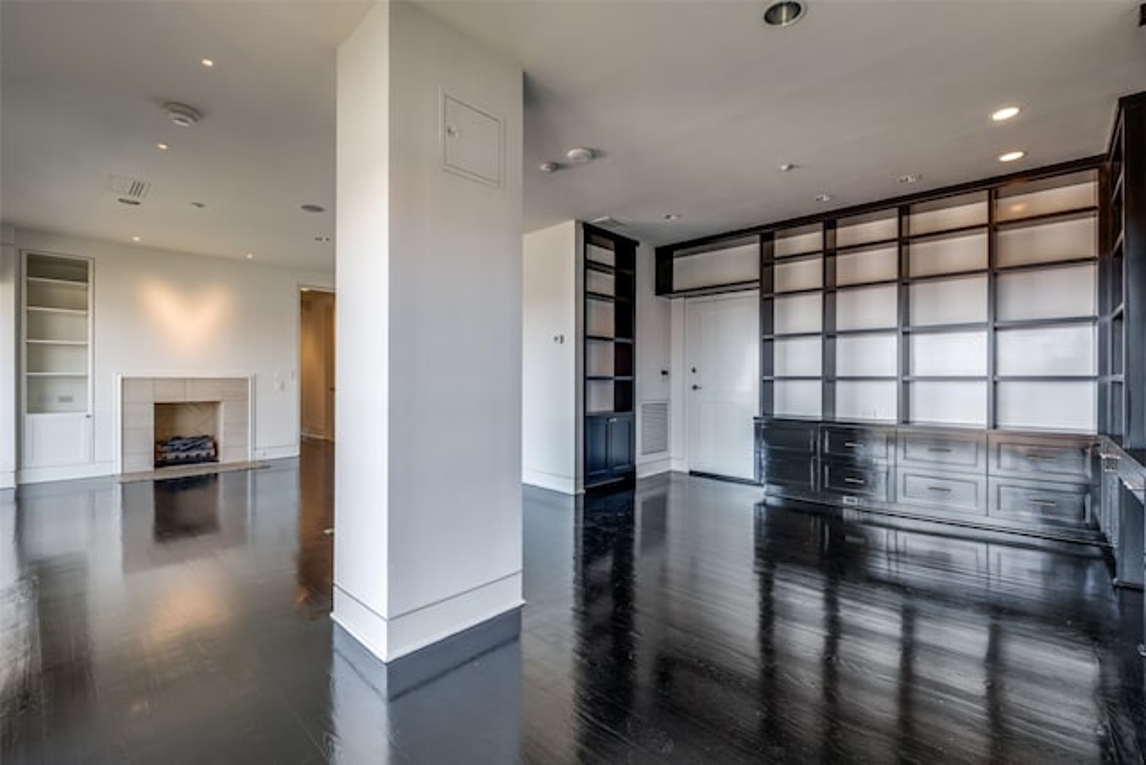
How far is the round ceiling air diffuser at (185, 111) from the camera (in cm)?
310.4
